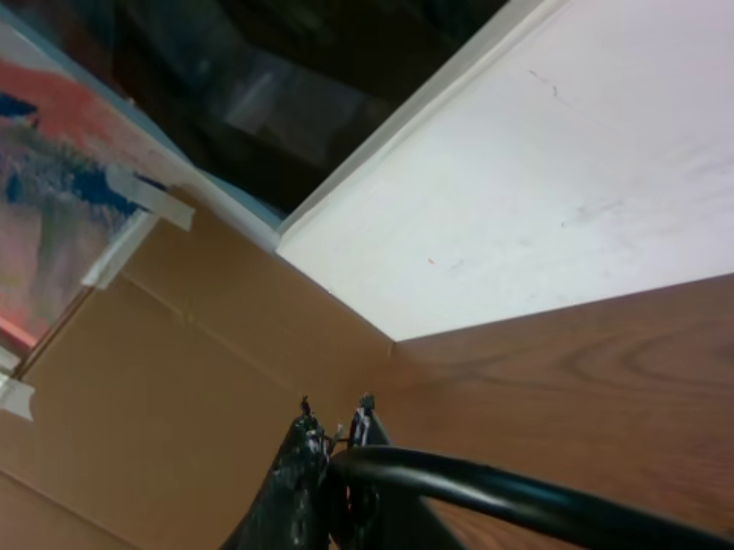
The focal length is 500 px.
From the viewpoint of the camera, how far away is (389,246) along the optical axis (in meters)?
0.856

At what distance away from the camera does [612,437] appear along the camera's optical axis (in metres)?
0.556

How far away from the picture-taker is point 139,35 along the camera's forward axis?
0.932 metres

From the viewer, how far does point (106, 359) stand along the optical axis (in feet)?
2.858

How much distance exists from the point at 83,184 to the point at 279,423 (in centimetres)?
61.4

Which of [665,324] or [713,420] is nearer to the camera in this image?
[713,420]

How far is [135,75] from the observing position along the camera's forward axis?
0.980 m

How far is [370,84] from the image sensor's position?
744 mm

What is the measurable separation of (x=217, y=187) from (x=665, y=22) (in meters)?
0.845

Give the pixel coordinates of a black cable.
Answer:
(529, 497)

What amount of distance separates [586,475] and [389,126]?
1.587 ft

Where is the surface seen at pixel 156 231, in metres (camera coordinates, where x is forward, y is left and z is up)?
(0.968, 0.425, 0.088)

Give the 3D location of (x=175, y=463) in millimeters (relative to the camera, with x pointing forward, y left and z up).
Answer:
(888, 355, -349)

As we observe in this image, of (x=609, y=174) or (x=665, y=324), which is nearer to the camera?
(x=609, y=174)

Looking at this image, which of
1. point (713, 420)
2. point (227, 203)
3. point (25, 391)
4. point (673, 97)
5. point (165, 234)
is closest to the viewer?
point (673, 97)

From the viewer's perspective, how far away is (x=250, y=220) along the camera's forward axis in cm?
105.3

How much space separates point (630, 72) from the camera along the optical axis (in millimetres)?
449

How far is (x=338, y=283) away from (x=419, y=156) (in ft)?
1.522
